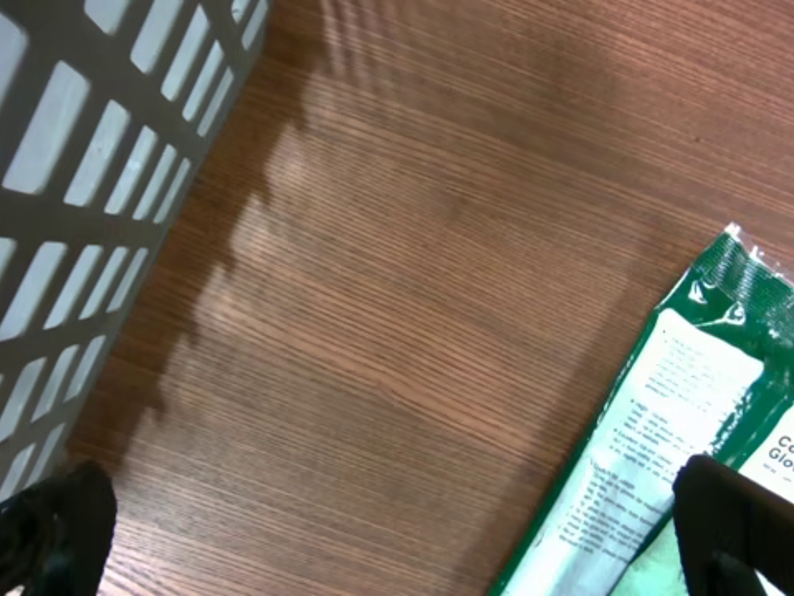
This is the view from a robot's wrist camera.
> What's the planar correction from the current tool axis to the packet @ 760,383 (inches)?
Aligning the claw with the packet @ 760,383 in the end effector's frame takes 6.6 inches right and 2.7 inches down.
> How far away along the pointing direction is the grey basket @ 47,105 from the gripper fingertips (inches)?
I'd say 1.5 inches.
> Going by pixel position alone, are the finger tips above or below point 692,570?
The finger tips appear above point 692,570 in the photo.
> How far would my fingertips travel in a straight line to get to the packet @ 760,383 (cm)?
22.3 centimetres, roughly.
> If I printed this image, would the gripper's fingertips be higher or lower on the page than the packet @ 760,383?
In the image, the gripper's fingertips appear lower than the packet @ 760,383.
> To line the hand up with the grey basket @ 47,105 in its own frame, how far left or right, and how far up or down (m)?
The in-plane displacement from the gripper axis to the grey basket @ 47,105 amounts to 0.066 metres left and 0.061 metres up.
